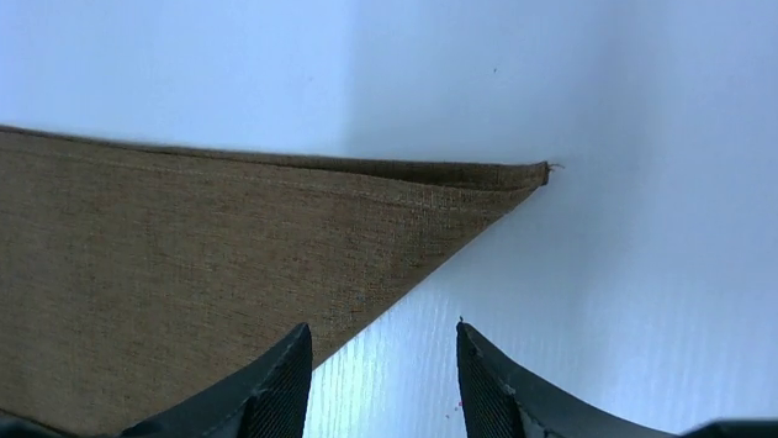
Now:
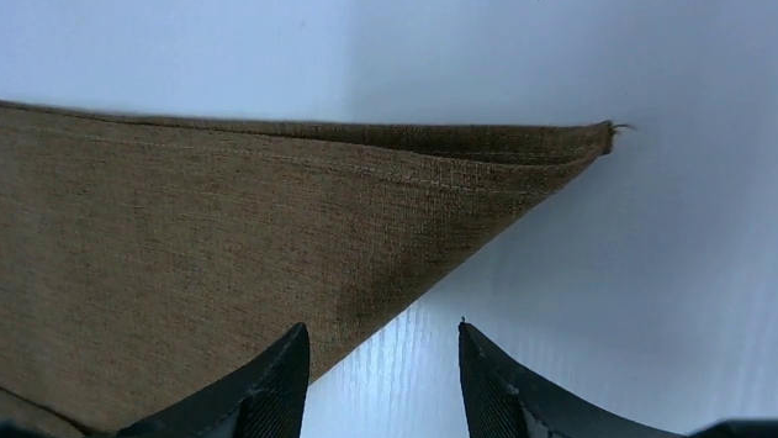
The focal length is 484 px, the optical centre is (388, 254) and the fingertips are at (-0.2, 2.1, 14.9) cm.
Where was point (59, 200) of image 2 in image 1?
[71, 218]
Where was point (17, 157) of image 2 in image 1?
[32, 178]
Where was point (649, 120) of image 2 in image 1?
[574, 161]
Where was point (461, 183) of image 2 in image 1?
[439, 203]
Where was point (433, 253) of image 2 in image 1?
[416, 259]
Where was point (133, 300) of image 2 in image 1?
[136, 309]
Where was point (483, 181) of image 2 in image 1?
[456, 202]
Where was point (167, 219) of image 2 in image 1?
[177, 235]
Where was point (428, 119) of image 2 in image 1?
[412, 155]
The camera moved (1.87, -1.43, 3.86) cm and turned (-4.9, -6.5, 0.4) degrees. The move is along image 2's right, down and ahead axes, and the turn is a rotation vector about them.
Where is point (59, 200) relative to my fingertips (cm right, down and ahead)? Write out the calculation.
Match in image 1: (71, 218)
Lens distortion: small
Without the rotation = (71, 218) rotated by (4.9, 6.5, -0.4) degrees = (141, 182)
Disparity in x = 141 − 59 = 82 px
Pixels from centre = 141 − 388 = -247 px
Depth = (focal length × move right − pixels from centre × move ahead) / disparity = (484 × 1.87 − (-247) × 3.86) / 82 = (905.08 − (-953.42)) / 82 = 1858.5 / 82 = 22.7 cm
Right of the camera ≈ -15.6 cm
Down from the camera ≈ -2.5 cm
From the fingertips = (right, down, depth) − fingertips = (-15.6, -2.5, 22.7) − (-0.2, 2.1, 14.9) = (-15.4, -4.6, 7.8) cm
Would the fingertips close on that exact spot? no
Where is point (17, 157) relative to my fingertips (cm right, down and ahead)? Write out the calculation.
Match in image 1: (32, 178)
Lens distortion: small
Without the rotation = (32, 178) rotated by (4.9, 6.5, -0.4) degrees = (105, 144)
Disparity in x = 105 − 17 = 88 px
Pixels from centre = 105 − 388 = -283 px
Depth = (focal length × move right − pixels from centre × move ahead) / disparity = (484 × 1.87 − (-283) × 3.86) / 88 = (905.08 − (-1092.38)) / 88 = 1997.46 / 88 = 22.7 cm
Right of the camera ≈ -17.7 cm
Down from the camera ≈ -4.6 cm
From the fingertips = (right, down, depth) − fingertips = (-17.7, -4.6, 22.7) − (-0.2, 2.1, 14.9) = (-17.5, -6.7, 7.8) cm
Would the fingertips close on that exact spot? no
